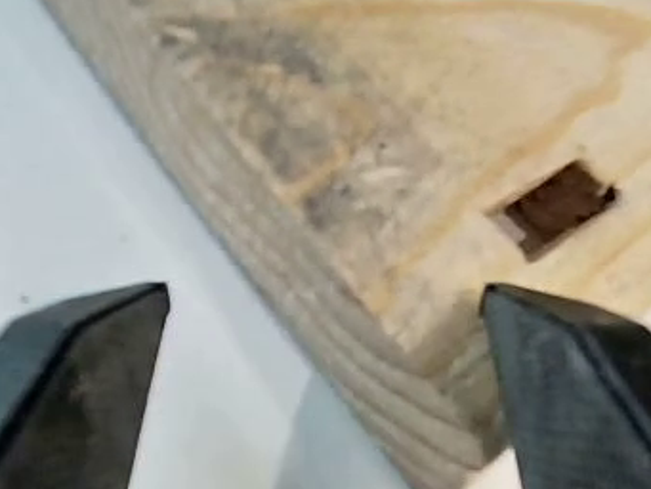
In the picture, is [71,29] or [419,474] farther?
[71,29]

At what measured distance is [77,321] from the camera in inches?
2.77

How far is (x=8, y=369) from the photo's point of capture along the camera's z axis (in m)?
0.06

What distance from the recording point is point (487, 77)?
0.15 meters

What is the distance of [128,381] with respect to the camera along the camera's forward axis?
0.08m

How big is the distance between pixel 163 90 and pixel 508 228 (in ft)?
0.27

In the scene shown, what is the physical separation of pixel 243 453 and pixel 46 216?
2.60 inches

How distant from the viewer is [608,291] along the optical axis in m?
0.12

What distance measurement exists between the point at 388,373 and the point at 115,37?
0.329ft

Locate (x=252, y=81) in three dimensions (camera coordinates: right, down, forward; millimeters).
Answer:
(-16, -35, 127)

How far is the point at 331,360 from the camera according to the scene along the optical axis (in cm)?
11.7

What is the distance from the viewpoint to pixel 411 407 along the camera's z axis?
0.344 ft

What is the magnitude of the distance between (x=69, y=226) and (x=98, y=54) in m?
0.05

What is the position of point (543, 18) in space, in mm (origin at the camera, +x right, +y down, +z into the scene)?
(63, -66, 176)

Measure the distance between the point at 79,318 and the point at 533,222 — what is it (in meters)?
0.09

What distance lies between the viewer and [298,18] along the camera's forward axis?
5.67 inches

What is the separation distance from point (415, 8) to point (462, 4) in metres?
0.02

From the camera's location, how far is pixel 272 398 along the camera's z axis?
0.379 feet

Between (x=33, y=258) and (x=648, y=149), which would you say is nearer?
(x=33, y=258)

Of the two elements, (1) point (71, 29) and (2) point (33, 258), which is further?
(1) point (71, 29)

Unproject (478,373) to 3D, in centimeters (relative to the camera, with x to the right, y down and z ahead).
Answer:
(2.7, 2.3, 10.3)
